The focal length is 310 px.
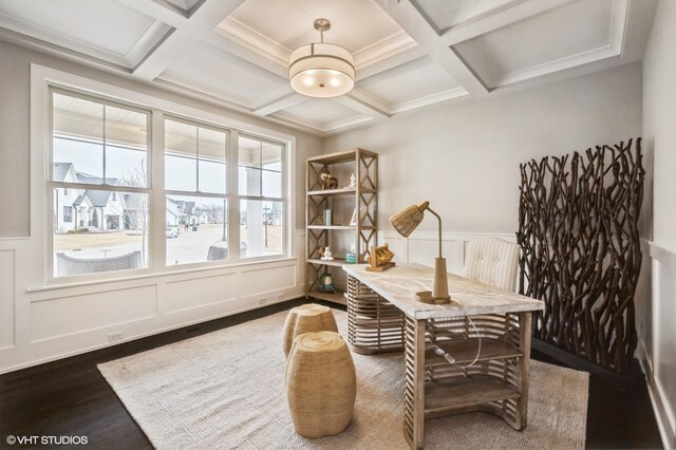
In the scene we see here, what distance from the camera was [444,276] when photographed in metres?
1.72

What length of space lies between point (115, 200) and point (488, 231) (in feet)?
13.2

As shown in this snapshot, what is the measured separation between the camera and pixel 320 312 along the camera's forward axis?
255 centimetres

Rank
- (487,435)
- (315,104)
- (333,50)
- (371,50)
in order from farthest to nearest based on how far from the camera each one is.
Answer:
(315,104), (371,50), (333,50), (487,435)

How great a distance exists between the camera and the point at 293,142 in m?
4.86

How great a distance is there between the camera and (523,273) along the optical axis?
2.99 meters

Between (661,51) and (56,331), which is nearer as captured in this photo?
(661,51)

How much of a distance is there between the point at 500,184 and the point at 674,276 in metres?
2.00

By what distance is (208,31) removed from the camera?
7.59 feet

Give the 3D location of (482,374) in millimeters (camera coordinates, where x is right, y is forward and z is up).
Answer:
(937, 2039, -971)

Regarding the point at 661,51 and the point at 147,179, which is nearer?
the point at 661,51

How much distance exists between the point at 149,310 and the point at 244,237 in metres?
1.44

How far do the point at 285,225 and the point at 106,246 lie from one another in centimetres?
234

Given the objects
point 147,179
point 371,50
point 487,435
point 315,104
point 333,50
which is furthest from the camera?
point 315,104

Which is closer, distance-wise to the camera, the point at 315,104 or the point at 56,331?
the point at 56,331

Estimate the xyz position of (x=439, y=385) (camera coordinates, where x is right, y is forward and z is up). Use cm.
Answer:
(61, 189, -96)

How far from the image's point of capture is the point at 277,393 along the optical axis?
2.22 meters

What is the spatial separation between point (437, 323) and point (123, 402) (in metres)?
2.19

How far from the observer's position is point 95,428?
73.1 inches

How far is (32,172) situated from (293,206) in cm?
293

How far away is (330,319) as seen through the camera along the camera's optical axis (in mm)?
2537

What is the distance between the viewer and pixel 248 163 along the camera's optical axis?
443 cm

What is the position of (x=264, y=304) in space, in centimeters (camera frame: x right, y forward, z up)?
(-104, 444, -113)
